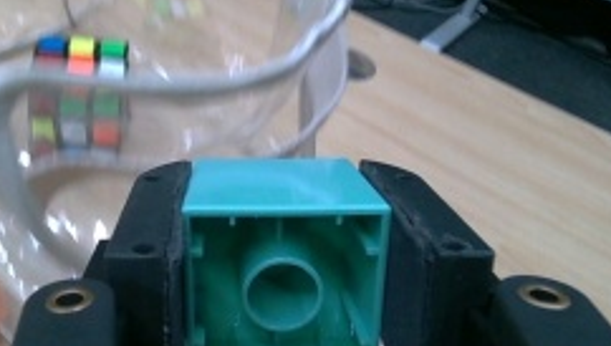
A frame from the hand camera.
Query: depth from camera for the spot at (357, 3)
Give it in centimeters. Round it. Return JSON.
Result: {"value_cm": 195}
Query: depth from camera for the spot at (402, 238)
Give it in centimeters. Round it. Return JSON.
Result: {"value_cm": 8}
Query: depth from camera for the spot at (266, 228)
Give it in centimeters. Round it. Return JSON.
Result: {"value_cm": 9}
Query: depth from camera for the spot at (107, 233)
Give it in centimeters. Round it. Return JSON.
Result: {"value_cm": 30}
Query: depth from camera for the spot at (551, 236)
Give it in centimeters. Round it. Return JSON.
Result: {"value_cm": 38}
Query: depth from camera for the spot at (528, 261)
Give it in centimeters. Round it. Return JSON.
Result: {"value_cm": 36}
